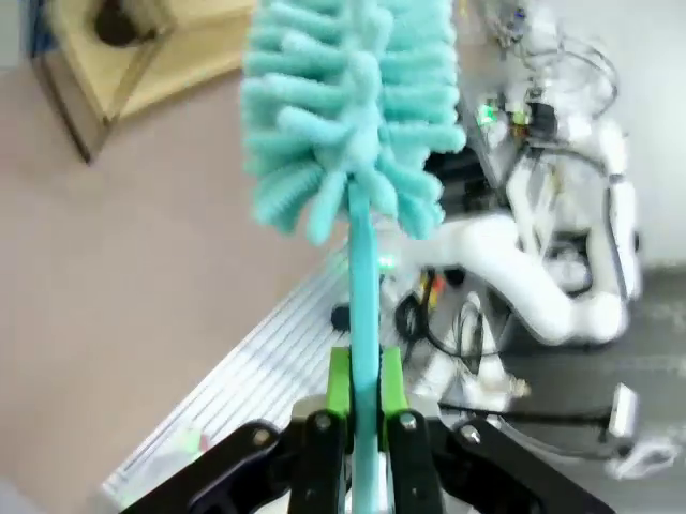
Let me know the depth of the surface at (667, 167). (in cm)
232.5 cm
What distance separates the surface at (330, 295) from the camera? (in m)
1.002 m
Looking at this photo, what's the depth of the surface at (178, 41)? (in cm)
42.4 cm
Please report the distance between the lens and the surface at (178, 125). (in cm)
58.7 cm
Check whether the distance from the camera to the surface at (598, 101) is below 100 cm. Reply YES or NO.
NO
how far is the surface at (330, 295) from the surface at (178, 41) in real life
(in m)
0.714 m
